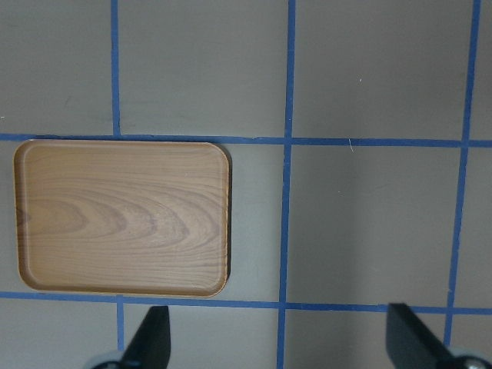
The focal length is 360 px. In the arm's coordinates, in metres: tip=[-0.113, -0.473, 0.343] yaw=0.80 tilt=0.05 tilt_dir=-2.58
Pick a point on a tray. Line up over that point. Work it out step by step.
Tray: pixel (120, 217)
Where the gripper would land: (267, 202)
Offset right in the image ~ -0.215 m
Offset up in the image ~ -0.020 m
Image right, in the arm's axes = (cos(yaw), sin(yaw)) = (cos(0.80), sin(0.80)) = (0.697, 0.717)
Image up, in the arm's axes = (-sin(yaw), cos(yaw)) = (-0.717, 0.697)
Move = offset right * image right + offset up * image up = -0.215 * (0.697, 0.717) + (-0.020) * (-0.717, 0.697) = (-0.136, -0.168) m
Target = tip + move = (-0.113, -0.473) + (-0.136, -0.168) = (-0.249, -0.641) m
Length of the move = sqrt((-0.136)**2 + (-0.168)**2) = 0.216 m
Lined up before moving (within 0.02 m)? 0.216 >= 0.02, so no
